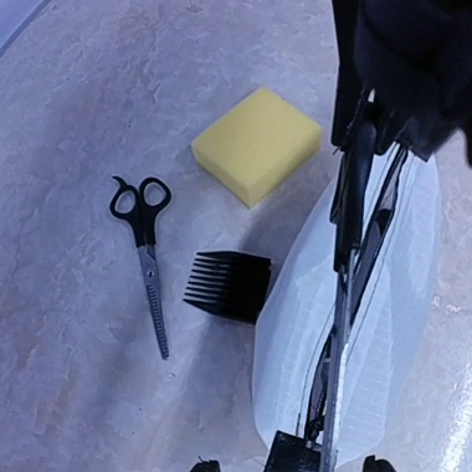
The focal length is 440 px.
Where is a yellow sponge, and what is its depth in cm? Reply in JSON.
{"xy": [263, 138], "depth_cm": 34.0}
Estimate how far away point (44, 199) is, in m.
0.364
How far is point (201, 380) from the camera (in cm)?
30.7
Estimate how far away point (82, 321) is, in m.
0.324
